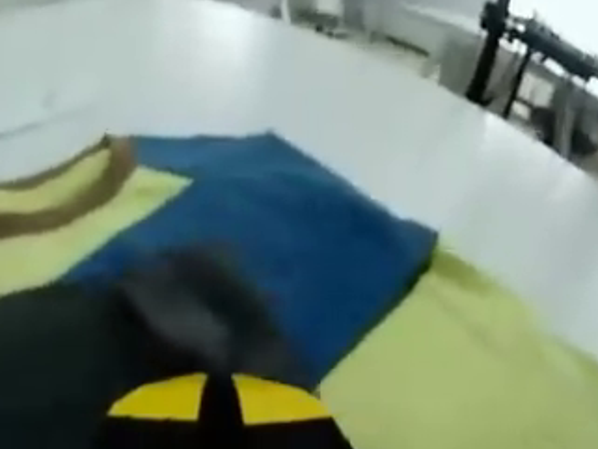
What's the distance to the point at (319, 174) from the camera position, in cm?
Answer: 25.2 cm
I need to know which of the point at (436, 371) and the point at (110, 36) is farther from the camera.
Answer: The point at (110, 36)
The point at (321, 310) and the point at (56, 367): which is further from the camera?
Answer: The point at (321, 310)
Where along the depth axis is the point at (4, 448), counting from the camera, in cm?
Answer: 8.8 cm
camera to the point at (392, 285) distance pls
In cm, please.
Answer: 19.1 cm
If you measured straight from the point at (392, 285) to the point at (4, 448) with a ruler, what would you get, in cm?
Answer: 18.0 cm
